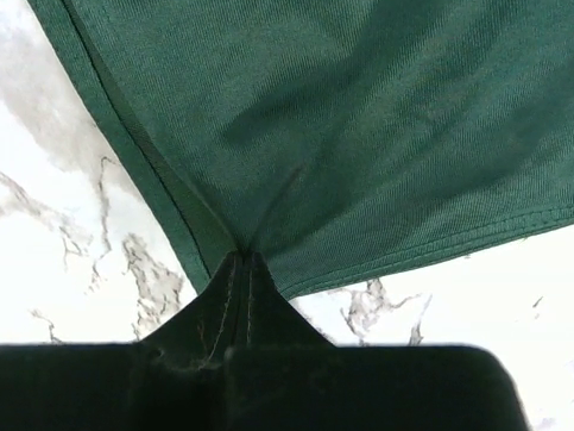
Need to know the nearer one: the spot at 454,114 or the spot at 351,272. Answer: The spot at 454,114.
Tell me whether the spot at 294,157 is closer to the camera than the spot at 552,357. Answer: Yes.
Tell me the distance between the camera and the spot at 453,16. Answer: Roughly 5.1 inches.
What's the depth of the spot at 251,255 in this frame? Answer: Roughly 5.6 inches.
